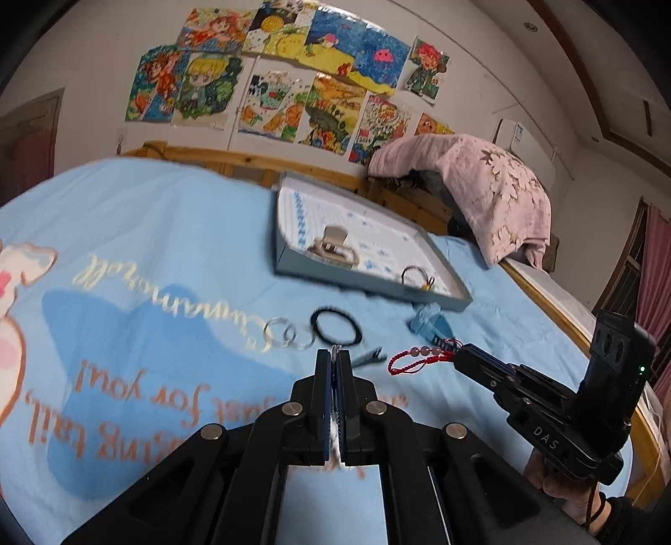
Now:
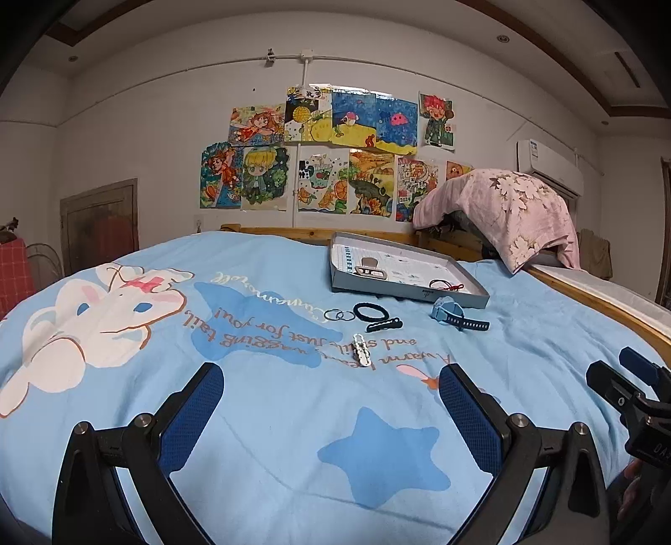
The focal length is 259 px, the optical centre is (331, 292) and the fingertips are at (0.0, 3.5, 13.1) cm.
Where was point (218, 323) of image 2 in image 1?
[85, 403]
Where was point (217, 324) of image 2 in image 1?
[82, 406]
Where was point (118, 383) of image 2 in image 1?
out of view
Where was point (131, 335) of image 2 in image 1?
out of view
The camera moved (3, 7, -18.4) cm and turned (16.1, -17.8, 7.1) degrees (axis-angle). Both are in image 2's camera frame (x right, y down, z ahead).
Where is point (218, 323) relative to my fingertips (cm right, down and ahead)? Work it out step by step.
Match in image 1: (85, 403)
Lens distortion: too large to triangulate
Depth: about 28.5 cm
Right of the camera: about -13.4 cm
Down from the camera: about 3.7 cm
Offset = (right, down, depth) - fingertips = (-13.4, 3.7, 28.5) - (0.0, 3.5, 13.1) = (-13.4, 0.2, 15.4) cm
Would the fingertips close on that exact spot? no
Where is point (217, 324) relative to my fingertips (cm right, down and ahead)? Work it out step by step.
Match in image 1: (82, 406)
Lens distortion: too large to triangulate
Depth: about 28.3 cm
Right of the camera: about -13.5 cm
Down from the camera: about 3.7 cm
Offset = (right, down, depth) - fingertips = (-13.5, 3.7, 28.3) - (0.0, 3.5, 13.1) = (-13.5, 0.2, 15.2) cm
Would the fingertips close on that exact spot? no
